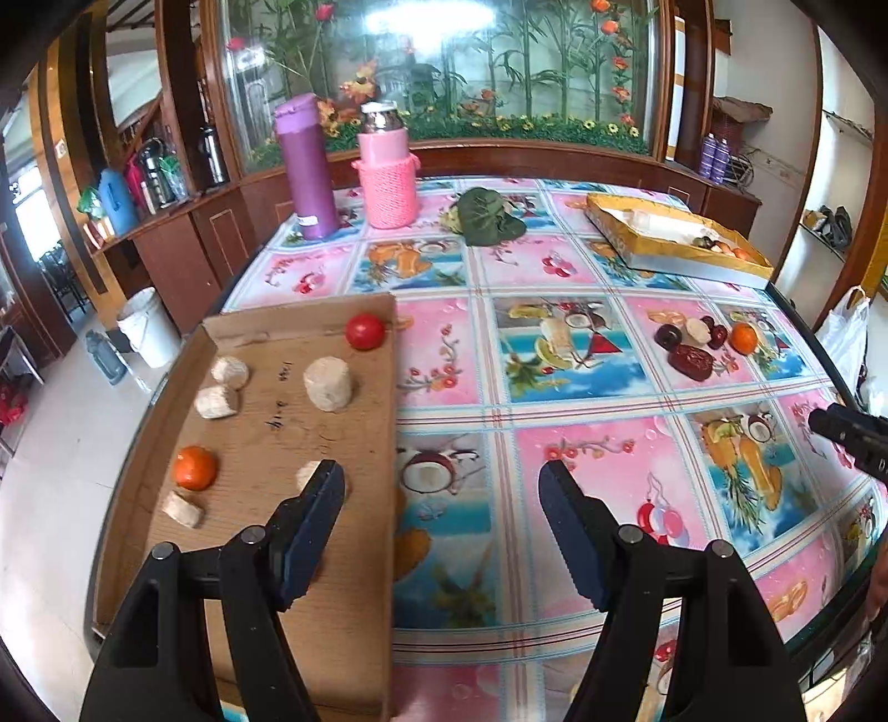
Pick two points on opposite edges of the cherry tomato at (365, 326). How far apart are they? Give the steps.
True size: about 3.0 cm
Edges: (365, 313), (365, 350)
Apparent size = 350 - 313 = 37 px
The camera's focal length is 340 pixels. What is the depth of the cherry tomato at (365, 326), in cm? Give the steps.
Depth = focal length * true size / apparent size = 340 * 3.0 / 37 = 27.6 cm
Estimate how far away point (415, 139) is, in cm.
110.4
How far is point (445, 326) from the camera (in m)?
0.305
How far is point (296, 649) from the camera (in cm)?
12.9
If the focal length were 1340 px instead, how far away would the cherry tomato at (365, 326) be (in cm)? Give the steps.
Depth = focal length * true size / apparent size = 1340 * 3.0 / 37 = 108.6 cm
